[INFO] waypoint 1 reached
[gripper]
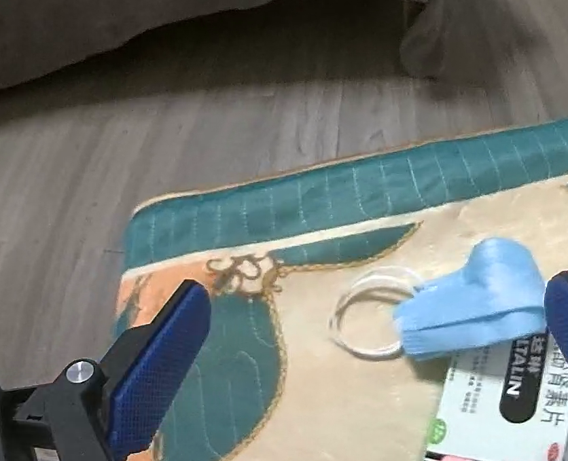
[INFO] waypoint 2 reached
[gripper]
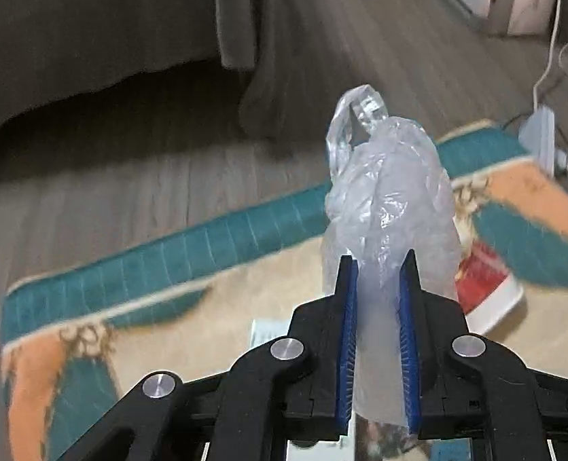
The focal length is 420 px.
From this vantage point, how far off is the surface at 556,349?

About 0.242 m.

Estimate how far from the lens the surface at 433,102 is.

0.760 m or so.

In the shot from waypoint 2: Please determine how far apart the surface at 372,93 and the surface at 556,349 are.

0.219 m or so.

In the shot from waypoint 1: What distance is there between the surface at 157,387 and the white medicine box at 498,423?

approx 0.170 m

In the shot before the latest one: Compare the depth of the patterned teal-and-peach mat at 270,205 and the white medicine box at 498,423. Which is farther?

The more distant is the patterned teal-and-peach mat.

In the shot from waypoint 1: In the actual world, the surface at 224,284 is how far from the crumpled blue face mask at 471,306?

0.154 m

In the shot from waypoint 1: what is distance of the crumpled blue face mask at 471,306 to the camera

0.181 m, roughly.

